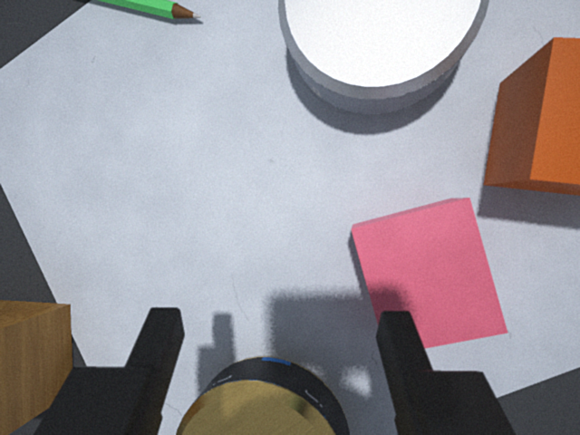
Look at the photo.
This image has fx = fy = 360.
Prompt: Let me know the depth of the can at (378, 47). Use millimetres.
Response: 144

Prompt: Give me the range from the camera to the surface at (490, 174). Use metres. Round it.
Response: 0.16

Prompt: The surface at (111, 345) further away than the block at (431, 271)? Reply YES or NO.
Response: YES.

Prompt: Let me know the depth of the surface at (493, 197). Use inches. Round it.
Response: 7

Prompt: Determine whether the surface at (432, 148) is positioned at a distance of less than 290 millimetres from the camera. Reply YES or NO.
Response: YES.

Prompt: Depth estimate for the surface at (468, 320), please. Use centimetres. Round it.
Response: 15

